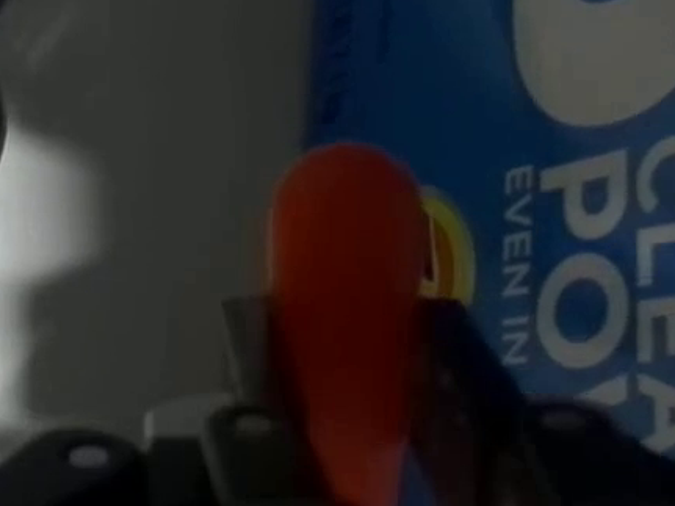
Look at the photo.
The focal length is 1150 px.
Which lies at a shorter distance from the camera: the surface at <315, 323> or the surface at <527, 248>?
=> The surface at <315, 323>.
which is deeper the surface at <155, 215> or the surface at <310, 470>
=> The surface at <155, 215>.
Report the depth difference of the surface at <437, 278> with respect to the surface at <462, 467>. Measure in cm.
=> 13.3 centimeters.
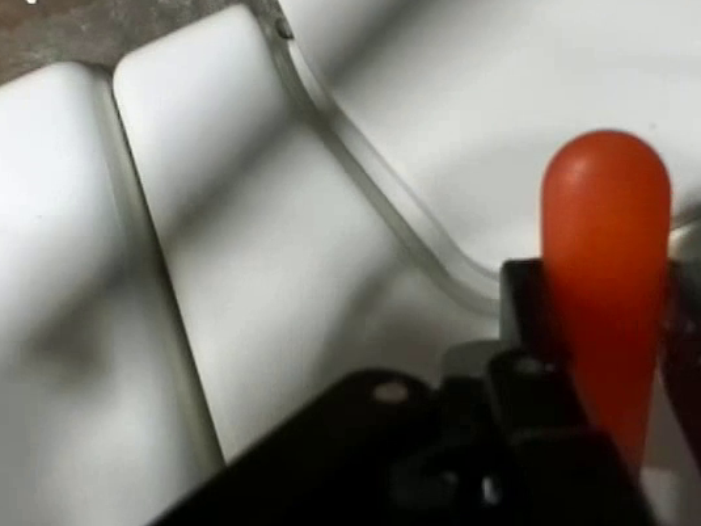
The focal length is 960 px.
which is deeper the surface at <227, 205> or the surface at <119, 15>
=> The surface at <119, 15>.
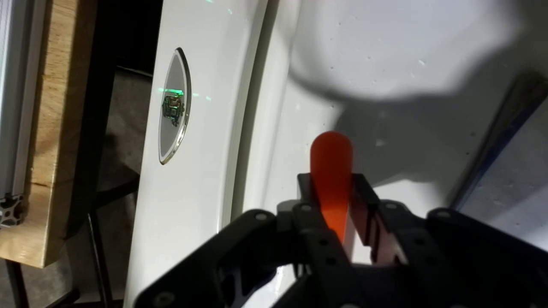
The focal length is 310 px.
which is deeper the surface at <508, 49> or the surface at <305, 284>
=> The surface at <508, 49>.
